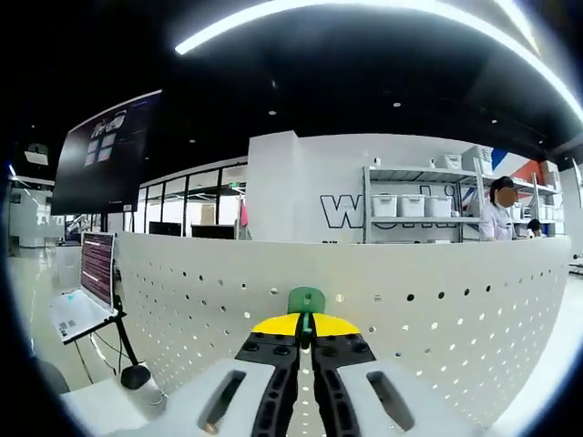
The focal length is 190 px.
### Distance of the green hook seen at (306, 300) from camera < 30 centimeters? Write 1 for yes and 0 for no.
1

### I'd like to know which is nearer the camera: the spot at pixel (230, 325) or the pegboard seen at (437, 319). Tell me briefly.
Looks like the pegboard seen at (437, 319).

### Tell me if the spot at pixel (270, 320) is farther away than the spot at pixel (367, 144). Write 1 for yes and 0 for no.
0

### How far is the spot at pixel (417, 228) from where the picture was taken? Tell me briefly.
Somewhere near 225.4 centimeters.

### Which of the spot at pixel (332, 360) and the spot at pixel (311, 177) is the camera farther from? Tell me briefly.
I'd go with the spot at pixel (311, 177).

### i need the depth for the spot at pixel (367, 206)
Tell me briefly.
Depth: 189.0 centimeters.

